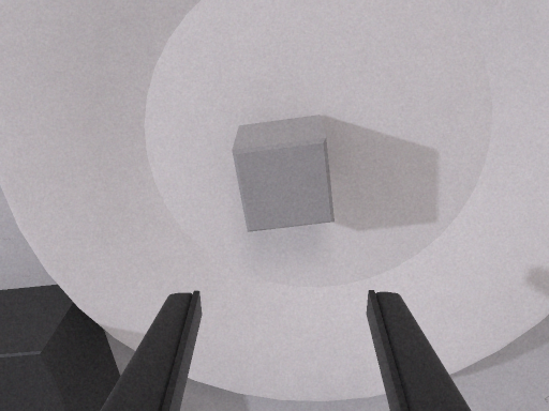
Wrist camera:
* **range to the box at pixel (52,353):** 0.19 m
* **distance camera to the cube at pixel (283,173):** 0.16 m
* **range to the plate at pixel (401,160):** 0.19 m
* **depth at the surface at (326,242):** 0.21 m
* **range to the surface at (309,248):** 0.21 m
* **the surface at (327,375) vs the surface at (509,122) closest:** The surface at (509,122)
